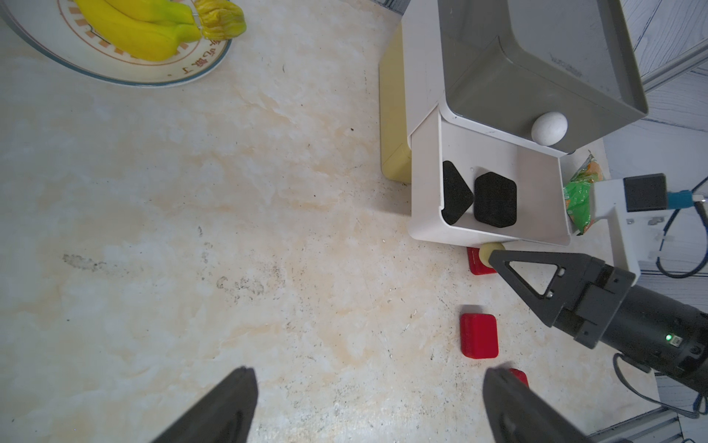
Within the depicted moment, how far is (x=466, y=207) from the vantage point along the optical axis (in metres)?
0.289

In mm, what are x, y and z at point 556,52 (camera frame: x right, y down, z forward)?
(162, -143, 207)

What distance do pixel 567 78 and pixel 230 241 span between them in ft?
1.130

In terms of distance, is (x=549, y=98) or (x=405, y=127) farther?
(x=405, y=127)

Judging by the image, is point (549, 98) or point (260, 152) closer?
point (549, 98)

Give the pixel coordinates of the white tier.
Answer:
[536,180]

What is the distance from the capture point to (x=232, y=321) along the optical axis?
26.0cm

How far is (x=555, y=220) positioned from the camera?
301 millimetres

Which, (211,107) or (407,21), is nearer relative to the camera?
(211,107)

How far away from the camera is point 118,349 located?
222 millimetres

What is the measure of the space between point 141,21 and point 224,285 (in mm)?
251

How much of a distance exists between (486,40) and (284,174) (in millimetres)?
241

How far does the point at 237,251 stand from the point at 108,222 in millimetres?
115

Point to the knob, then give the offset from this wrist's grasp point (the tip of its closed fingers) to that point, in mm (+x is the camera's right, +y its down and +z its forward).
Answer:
(489, 251), offset (140, -34, 178)

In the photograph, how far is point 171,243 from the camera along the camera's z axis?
25.2cm

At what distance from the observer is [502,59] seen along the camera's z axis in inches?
7.61

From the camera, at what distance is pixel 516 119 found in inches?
9.62

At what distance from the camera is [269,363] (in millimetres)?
266

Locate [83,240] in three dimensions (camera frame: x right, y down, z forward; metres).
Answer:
(-0.255, 0.004, 0.226)
